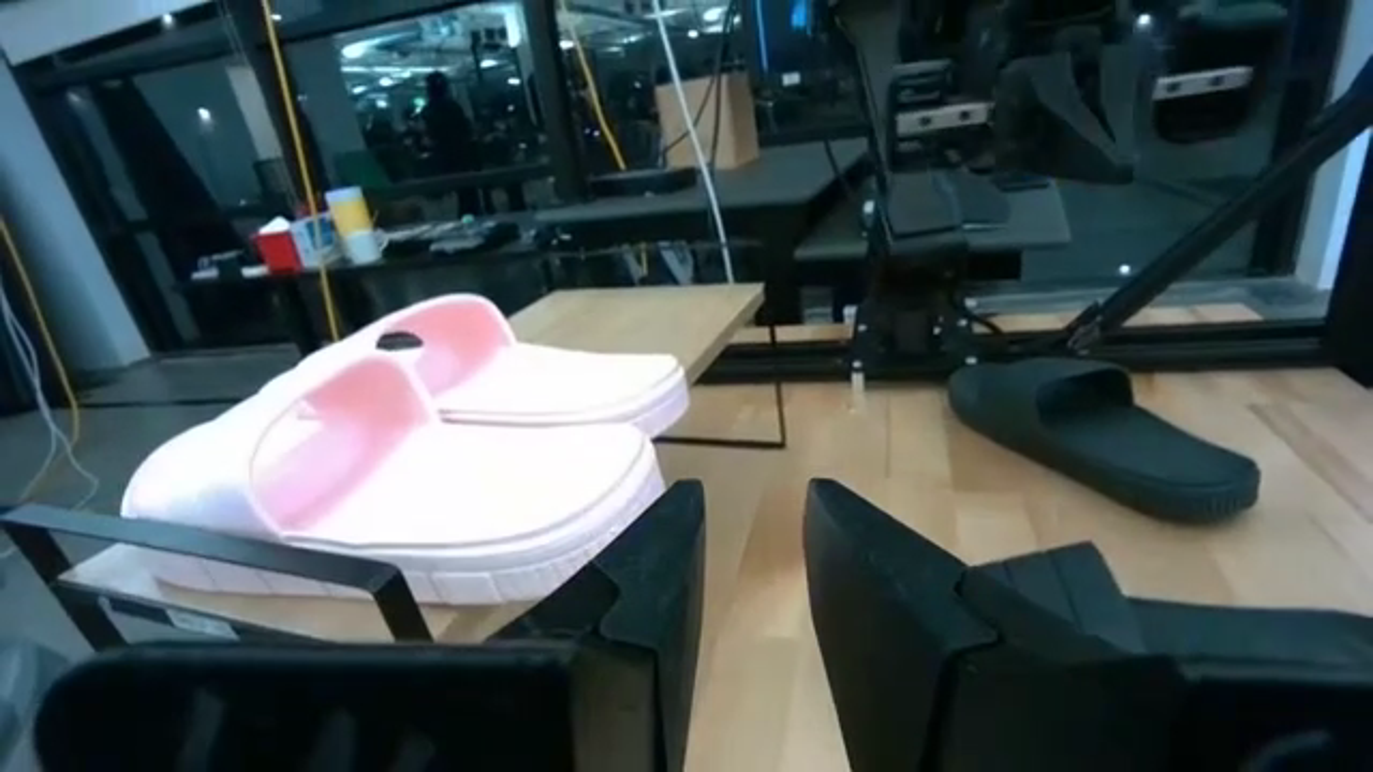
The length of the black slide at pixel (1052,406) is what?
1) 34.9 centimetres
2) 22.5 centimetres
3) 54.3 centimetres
2
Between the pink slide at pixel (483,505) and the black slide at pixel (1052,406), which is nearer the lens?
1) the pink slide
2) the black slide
1
